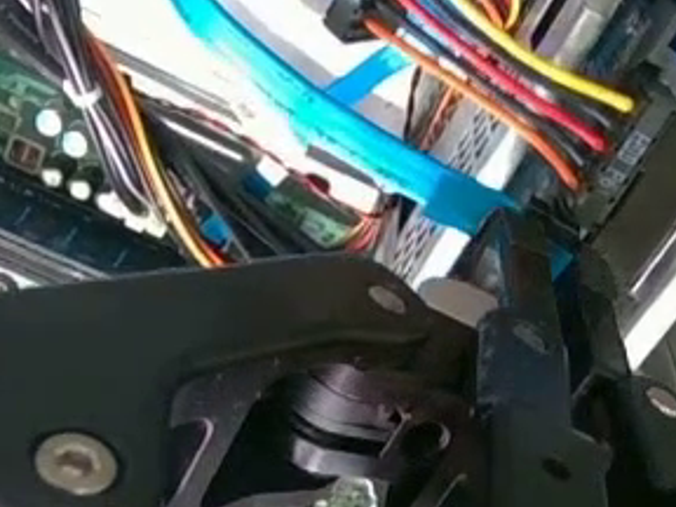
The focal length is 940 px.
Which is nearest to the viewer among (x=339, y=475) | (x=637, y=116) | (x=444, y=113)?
(x=339, y=475)

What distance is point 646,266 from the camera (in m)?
0.160

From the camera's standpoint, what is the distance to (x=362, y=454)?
0.107 m

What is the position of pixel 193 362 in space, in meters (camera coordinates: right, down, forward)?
(-0.013, 0.010, 0.087)

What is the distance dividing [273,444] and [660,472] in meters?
0.045

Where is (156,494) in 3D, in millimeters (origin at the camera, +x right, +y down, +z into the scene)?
(-14, 18, 72)

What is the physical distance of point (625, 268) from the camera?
16.1 cm

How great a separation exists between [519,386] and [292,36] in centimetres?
21.9

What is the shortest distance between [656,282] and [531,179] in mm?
29

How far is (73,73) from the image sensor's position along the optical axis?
0.784ft

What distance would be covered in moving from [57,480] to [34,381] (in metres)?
0.011

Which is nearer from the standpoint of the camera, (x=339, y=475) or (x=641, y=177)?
(x=339, y=475)

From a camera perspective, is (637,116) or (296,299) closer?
(296,299)

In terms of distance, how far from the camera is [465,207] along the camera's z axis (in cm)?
15.9

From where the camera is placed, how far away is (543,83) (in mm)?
145

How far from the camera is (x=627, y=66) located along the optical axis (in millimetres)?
147

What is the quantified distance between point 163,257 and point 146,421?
0.238 meters

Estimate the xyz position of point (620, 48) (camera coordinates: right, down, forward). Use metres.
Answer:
(0.046, -0.034, 0.150)

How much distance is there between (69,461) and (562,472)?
0.045 metres

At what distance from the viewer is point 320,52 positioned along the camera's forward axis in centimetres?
30.5

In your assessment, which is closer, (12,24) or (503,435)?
(503,435)

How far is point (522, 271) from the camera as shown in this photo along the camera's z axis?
0.136 meters

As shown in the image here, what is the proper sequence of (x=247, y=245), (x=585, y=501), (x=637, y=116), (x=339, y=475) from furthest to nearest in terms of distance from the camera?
(x=247, y=245)
(x=637, y=116)
(x=339, y=475)
(x=585, y=501)
